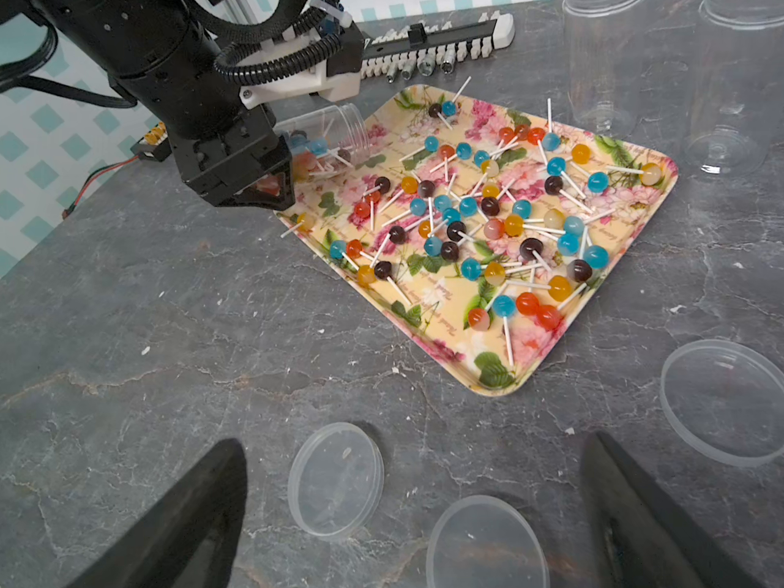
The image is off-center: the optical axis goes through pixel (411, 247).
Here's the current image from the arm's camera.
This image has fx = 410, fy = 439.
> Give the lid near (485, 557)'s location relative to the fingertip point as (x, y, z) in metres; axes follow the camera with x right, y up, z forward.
(0.037, -0.095, 0.105)
